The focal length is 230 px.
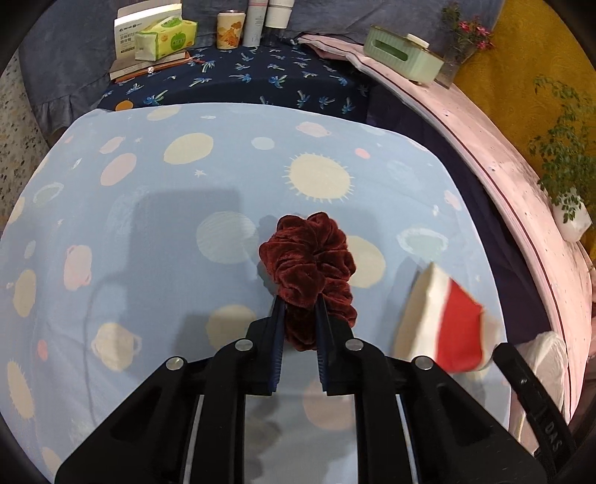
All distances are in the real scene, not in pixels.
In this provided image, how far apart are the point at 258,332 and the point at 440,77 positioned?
3.633 ft

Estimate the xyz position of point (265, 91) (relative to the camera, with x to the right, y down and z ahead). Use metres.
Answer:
(-0.072, -0.329, 0.419)

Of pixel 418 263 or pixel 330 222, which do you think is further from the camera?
pixel 418 263

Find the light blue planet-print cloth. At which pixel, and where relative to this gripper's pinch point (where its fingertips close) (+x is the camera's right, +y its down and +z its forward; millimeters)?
(148, 260), offset (-108, -21, 9)

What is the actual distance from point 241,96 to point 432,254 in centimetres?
44.9

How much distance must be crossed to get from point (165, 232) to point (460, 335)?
0.738 feet

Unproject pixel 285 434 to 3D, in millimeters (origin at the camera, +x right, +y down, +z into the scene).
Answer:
(-8, 119, 104)

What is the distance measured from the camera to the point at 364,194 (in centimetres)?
21.6

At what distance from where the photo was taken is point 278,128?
24.3 centimetres

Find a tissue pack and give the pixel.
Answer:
(167, 38)

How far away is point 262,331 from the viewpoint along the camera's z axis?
85 millimetres

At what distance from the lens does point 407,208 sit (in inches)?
8.75

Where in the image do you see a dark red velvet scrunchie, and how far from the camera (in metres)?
(308,253), 0.125 metres

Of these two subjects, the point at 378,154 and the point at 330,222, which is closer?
the point at 330,222

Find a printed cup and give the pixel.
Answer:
(230, 29)

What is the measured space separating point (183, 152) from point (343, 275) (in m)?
0.19

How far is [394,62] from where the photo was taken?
1.312 feet

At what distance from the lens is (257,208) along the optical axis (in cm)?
18.1

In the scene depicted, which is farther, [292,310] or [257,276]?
[257,276]

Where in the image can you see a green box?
(402,56)

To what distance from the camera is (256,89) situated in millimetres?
404

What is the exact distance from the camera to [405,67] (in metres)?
0.39
